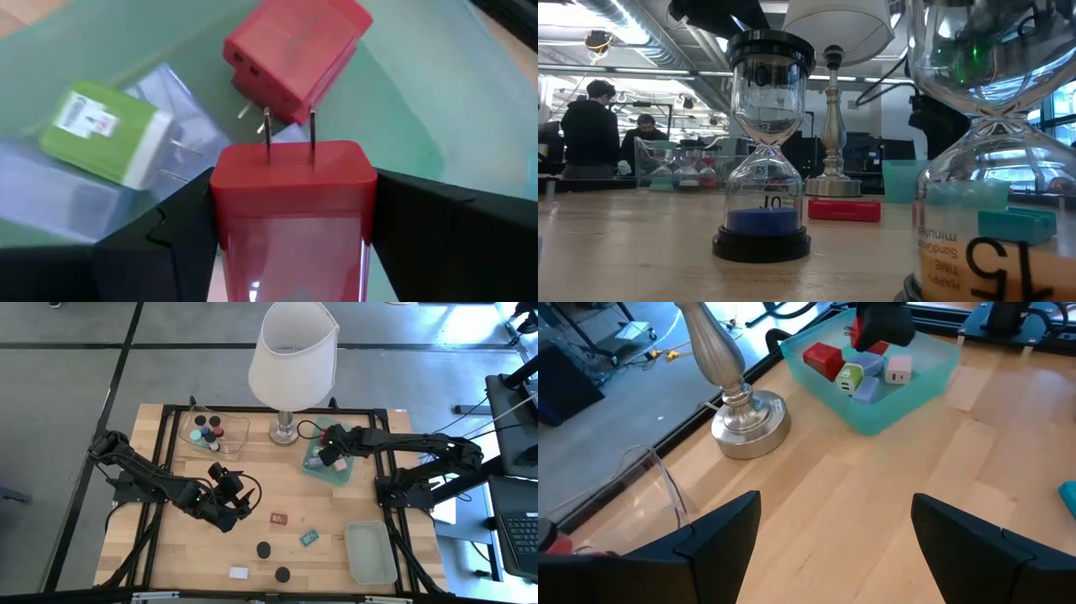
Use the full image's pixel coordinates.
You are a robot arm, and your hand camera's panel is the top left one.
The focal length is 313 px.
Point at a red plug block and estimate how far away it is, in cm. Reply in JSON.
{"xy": [293, 208], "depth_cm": 8.3}
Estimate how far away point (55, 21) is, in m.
0.172
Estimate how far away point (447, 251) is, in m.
0.060
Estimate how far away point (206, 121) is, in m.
0.151
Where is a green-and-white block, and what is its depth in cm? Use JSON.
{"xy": [102, 137], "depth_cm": 11.1}
